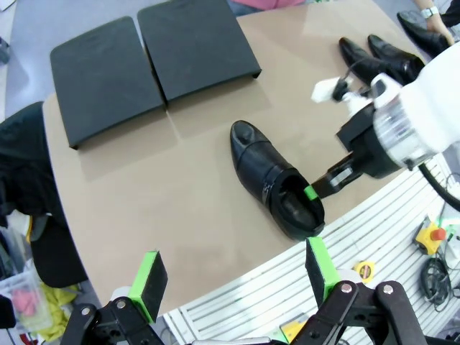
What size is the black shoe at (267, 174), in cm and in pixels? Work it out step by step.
True size ≈ 25.6 cm
Opposite edges: (231, 132), (318, 233)
Size in pixels = √((318 − 231)² + (233 − 132)²) = 133 px
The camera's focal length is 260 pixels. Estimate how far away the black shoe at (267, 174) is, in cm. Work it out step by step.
Depth = focal length × true size / size in pixels = 260 × 25.6 / 133 = 50.0 cm
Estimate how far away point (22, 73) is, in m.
1.525
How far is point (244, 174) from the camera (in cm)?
49.9
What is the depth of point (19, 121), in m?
0.669
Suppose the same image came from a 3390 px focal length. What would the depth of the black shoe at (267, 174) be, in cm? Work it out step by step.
Depth = focal length × true size / size in pixels = 3390 × 25.6 / 133 = 652.5 cm
